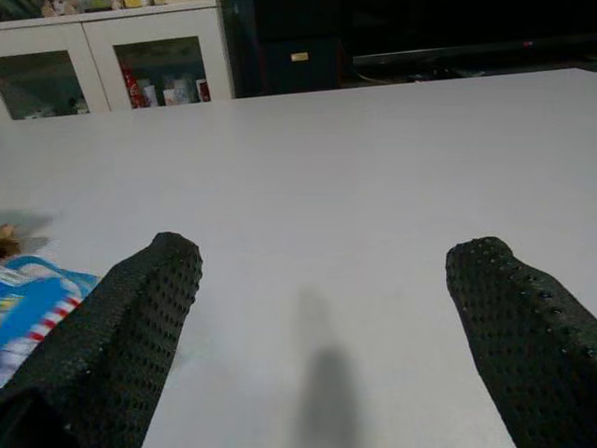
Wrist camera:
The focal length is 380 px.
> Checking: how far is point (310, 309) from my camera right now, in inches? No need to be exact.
8
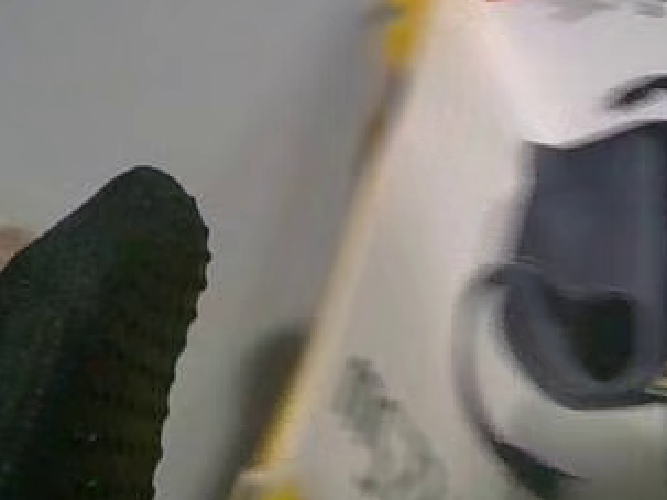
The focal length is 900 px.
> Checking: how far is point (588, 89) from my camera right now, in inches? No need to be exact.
7
